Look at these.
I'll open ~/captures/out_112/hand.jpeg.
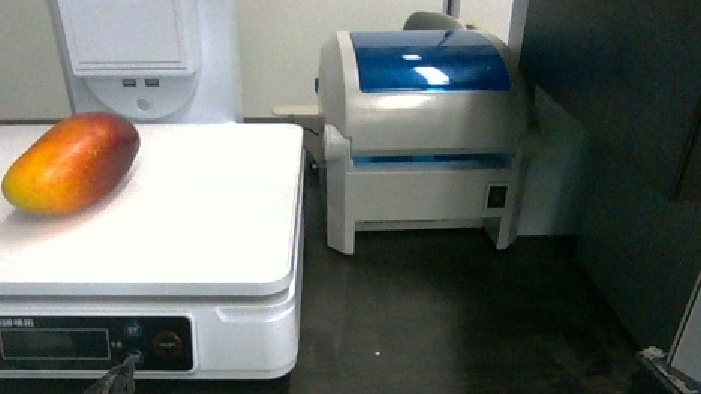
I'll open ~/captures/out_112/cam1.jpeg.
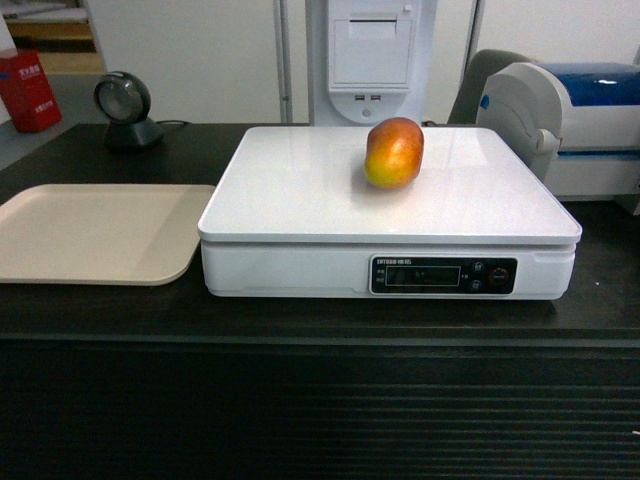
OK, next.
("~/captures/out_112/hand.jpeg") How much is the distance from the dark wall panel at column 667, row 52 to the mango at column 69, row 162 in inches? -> ~14.1 inches
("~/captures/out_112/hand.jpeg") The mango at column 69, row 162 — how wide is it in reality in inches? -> ~2.4 inches
